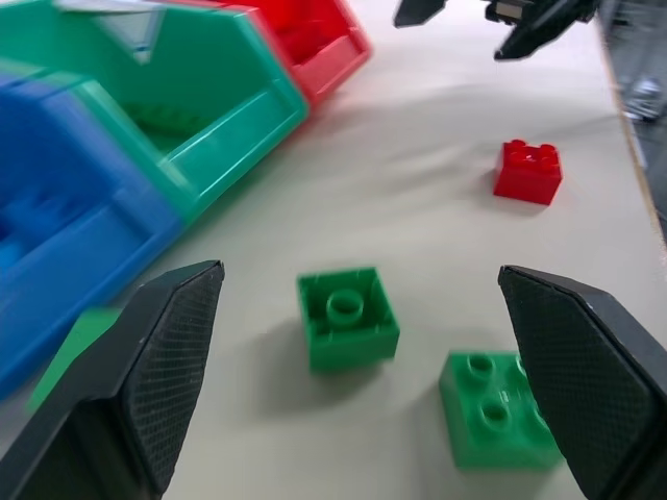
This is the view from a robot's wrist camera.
(1) How much more remote from the camera is point <326, 286> than point <470, 358>, in millimetres? Leave out the unit.
Solution: 23
(2) How much more remote from the camera is point <324, 17> than point <468, 195>, in millimetres? Leave out the unit.
Solution: 91
(3) How much more remote from the camera is point <221, 171> than point <363, 381>, in millimetres? Leave out the unit.
Solution: 43
(4) what depth is point <26, 201> at
(Unit: millimetres) Leave out the unit.
Solution: 172
